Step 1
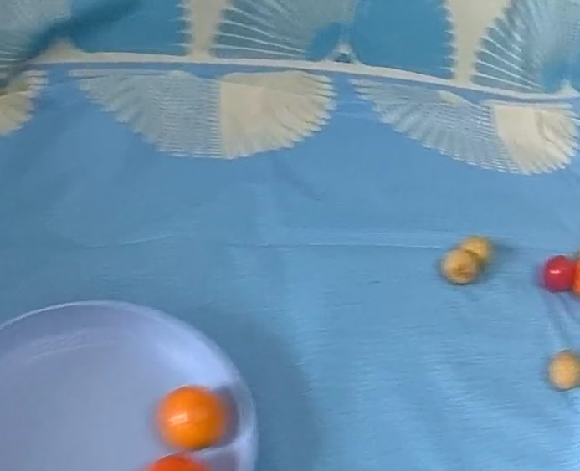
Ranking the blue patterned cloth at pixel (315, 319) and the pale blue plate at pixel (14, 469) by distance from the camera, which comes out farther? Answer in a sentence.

In this photo, of the blue patterned cloth at pixel (315, 319) and the pale blue plate at pixel (14, 469), the more distant one is the blue patterned cloth.

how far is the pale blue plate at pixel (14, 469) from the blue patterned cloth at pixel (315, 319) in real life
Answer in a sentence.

In the real scene, the blue patterned cloth at pixel (315, 319) and the pale blue plate at pixel (14, 469) are separated by 22.2 cm, point to point.

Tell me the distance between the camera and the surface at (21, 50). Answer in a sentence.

Relative to the camera, the surface at (21, 50) sits at a depth of 56.6 cm.

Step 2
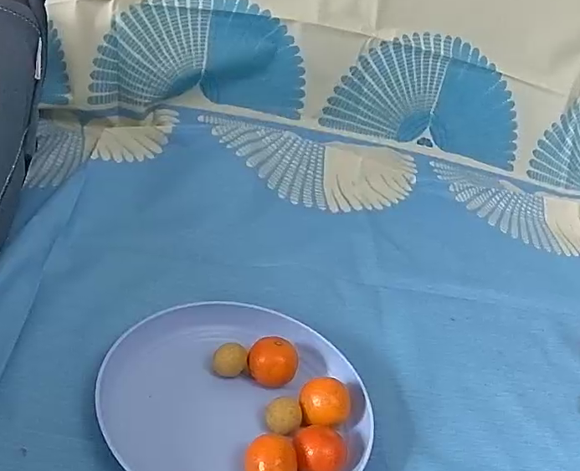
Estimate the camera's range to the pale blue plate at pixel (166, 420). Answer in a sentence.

From the lens, the pale blue plate at pixel (166, 420) is about 40.1 cm away.

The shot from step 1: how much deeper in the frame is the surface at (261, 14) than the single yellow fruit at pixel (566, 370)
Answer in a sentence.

Measured from the camera, the surface at (261, 14) sits behind the single yellow fruit at pixel (566, 370) by 21.9 cm.

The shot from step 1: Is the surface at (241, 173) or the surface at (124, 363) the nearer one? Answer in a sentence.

Of the surface at (241, 173) and the surface at (124, 363), nearest the camera position is the surface at (124, 363).

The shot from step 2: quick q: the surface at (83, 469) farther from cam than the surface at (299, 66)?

no

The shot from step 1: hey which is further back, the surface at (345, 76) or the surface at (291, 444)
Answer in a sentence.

Given the surface at (345, 76) and the surface at (291, 444), the farther one from the lens is the surface at (345, 76).

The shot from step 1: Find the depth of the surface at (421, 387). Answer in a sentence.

Measured from the camera, the surface at (421, 387) is 39.8 cm away.

